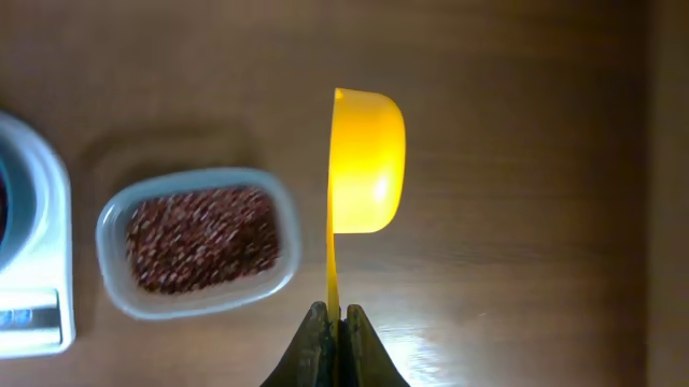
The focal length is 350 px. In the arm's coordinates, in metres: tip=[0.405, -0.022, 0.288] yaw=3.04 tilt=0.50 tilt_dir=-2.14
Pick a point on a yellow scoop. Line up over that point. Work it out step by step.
Yellow scoop: pixel (367, 138)
Going straight down, the gripper lands at: (282, 233)
Gap right in the picture ≈ 0.016 m
Gap up in the picture ≈ 0.055 m
Picture right, in the arm's axes = (cos(yaw), sin(yaw)) = (cos(3.04), sin(3.04)) = (-0.995, 0.101)
Picture up, in the arm's axes = (-sin(yaw), cos(yaw)) = (-0.101, -0.995)
Move = gap right × picture right + gap up × picture up = 0.016 × (-0.995, 0.101) + 0.055 × (-0.101, -0.995) = (-0.021, -0.053) m
Goal = tip + move = (0.405, -0.022) + (-0.021, -0.053) = (0.384, -0.075) m
Length of the move = √((-0.021)² + (-0.053)²) = 0.057 m
Already lined up (within 0.02 m)? 0.057 ≥ 0.02, so no
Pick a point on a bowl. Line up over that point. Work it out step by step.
Bowl: pixel (146, 305)
Going straight down, the gripper lands at: (282, 233)
Gap right in the picture ≈ -0.114 m
Gap up in the picture ≈ -0.059 m
Picture right, in the arm's axes = (cos(yaw), sin(yaw)) = (cos(3.04), sin(3.04)) = (-0.995, 0.101)
Picture up, in the arm's axes = (-sin(yaw), cos(yaw)) = (-0.101, -0.995)
Move = gap right × picture right + gap up × picture up = -0.114 × (-0.995, 0.101) + (-0.059) × (-0.101, -0.995) = (0.119, 0.047) m
Goal = tip + move = (0.405, -0.022) + (0.119, 0.047) = (0.524, 0.025) m
Length of the move = √(0.119² + 0.047²) = 0.128 m
Already lined up (within 0.02 m)? 0.128 ≥ 0.02, so no
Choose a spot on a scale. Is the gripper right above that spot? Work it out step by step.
Scale: pixel (37, 306)
Going straight down, the gripper lands at: (282, 233)
Gap right in the picture ≈ -0.219 m
Gap up in the picture ≈ -0.068 m
Picture right, in the arm's axes = (cos(yaw), sin(yaw)) = (cos(3.04), sin(3.04)) = (-0.995, 0.101)
Picture up, in the arm's axes = (-sin(yaw), cos(yaw)) = (-0.101, -0.995)
Move = gap right × picture right + gap up × picture up = -0.219 × (-0.995, 0.101) + (-0.068) × (-0.101, -0.995) = (0.225, 0.046) m
Goal = tip + move = (0.405, -0.022) + (0.225, 0.046) = (0.630, 0.024) m
Length of the move = √(0.225² + 0.046²) = 0.230 m
Lined up (within 0.02 m)? 0.230 ≥ 0.02, so no
